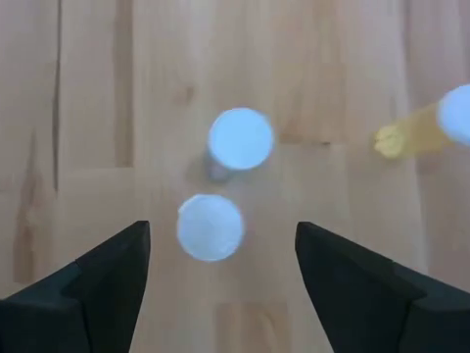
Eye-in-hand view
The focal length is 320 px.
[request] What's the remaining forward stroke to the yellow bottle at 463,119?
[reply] 4 centimeters
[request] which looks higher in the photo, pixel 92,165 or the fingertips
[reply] pixel 92,165
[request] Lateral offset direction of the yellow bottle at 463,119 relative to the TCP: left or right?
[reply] right
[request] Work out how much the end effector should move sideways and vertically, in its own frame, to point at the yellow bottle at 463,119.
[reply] right by 11 centimeters, up by 3 centimeters
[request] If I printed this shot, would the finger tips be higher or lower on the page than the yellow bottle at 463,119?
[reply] lower
